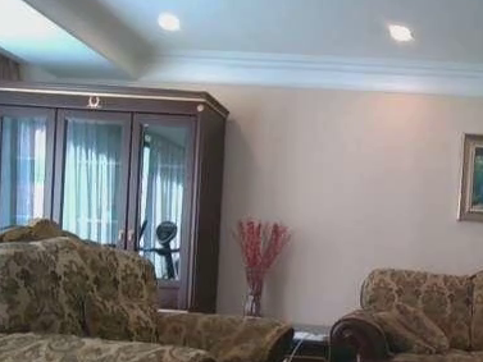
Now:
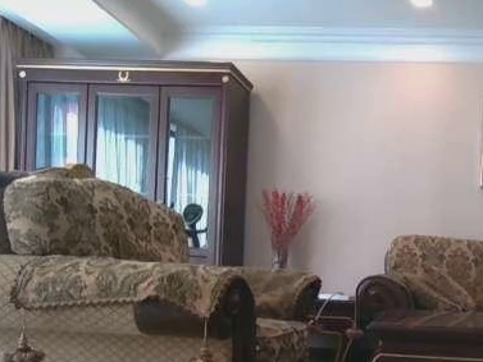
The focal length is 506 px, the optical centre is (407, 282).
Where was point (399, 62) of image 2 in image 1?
[378, 92]
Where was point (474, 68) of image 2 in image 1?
[453, 100]
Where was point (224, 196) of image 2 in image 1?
[198, 223]
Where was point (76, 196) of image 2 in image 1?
[38, 265]
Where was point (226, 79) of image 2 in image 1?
[200, 108]
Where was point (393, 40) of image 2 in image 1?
[373, 70]
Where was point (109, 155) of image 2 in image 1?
[79, 180]
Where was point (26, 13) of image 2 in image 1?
out of view
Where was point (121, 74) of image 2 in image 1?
[91, 100]
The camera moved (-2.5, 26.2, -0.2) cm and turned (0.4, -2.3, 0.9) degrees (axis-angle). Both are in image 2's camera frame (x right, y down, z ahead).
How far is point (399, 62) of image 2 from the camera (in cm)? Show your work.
In image 1: (378, 92)
Lens distortion: small
With the camera's turn undone = (378, 92) rotated by (-0.4, 2.3, -0.9) degrees = (395, 97)
Parallax in y = 97 - 62 = 35 px
Pixels from centre = 97 - 282 = -185 px
Depth = (focal length * move down - pixels from centre * move ahead) / parallax = (506 * 26.2 - (-185) * (-0.2)) / 35 = (13257.2 - 37) / 35 = 13220.2 / 35 = 377.7 cm
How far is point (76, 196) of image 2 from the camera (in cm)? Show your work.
In image 1: (38, 265)
Lens distortion: too large to triangulate
Depth by eye ~ 167.0 cm
